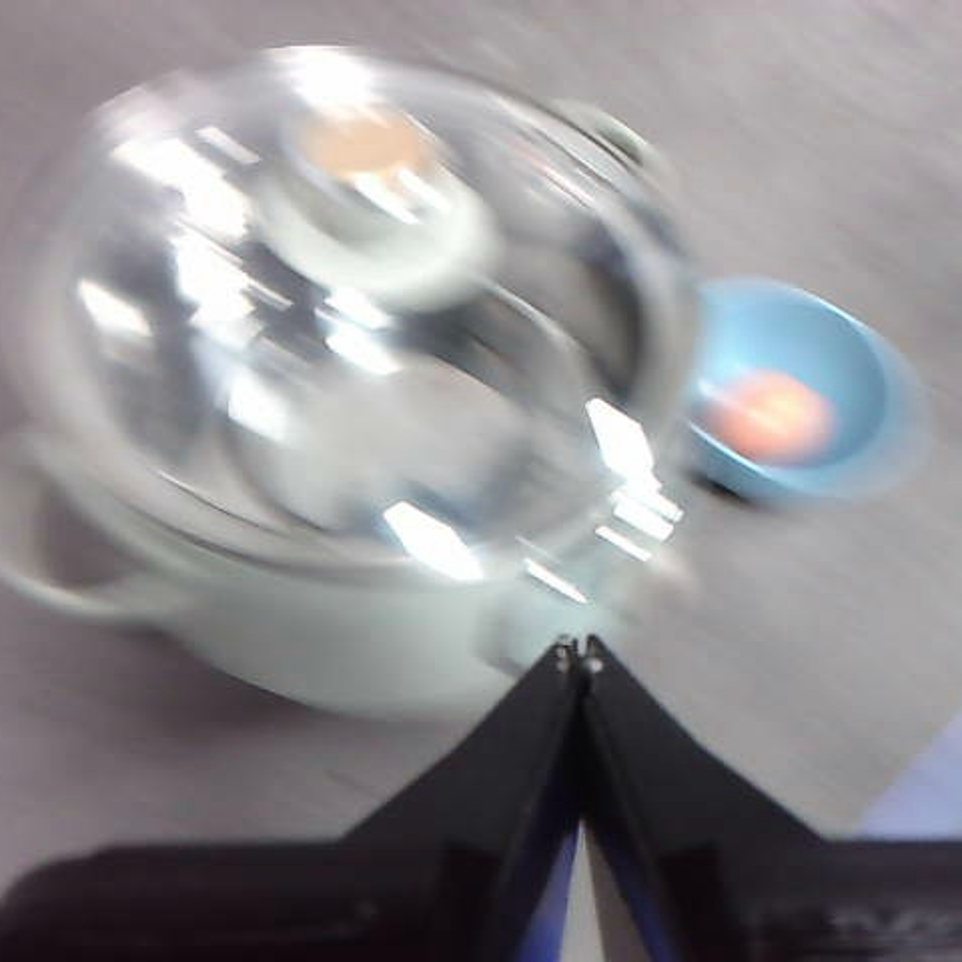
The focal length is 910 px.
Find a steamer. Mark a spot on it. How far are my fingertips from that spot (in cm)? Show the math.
Where the fingertips would meet: pixel (577, 666), depth ≈ 13.3 cm
Steamer: pixel (325, 484), depth ≈ 37.4 cm
Forward = object depth - fingertip depth = 37.4 - 13.3 = 24.1 cm
Right of the fingertips ≈ -10.4 cm
Down from the fingertips ≈ -2.6 cm
Distance = √(forward² + right² + down²) = √(24.1² + (-10.4)² + (-2.6)²) = 26.4 cm
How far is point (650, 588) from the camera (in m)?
0.437
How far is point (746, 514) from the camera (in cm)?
46.5
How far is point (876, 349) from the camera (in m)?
0.463
